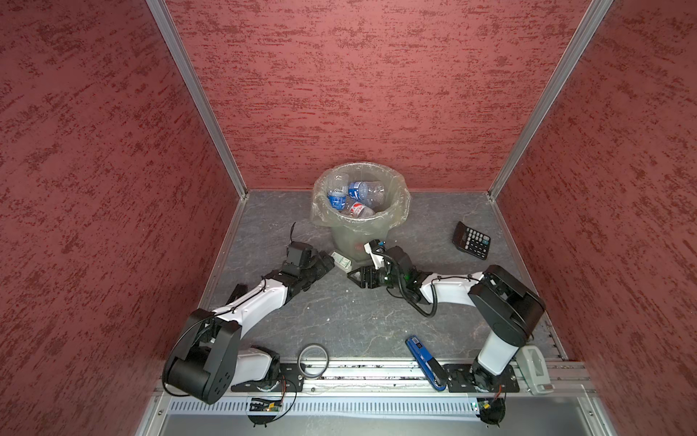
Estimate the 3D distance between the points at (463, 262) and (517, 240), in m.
0.295
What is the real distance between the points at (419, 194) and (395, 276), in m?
0.607
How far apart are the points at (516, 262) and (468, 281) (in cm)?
61.7
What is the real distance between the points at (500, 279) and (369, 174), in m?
0.558
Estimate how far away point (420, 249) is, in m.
1.052
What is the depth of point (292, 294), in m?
0.653
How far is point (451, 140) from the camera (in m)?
1.052
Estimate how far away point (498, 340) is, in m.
0.554
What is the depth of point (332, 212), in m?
0.792
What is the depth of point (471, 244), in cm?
102.9
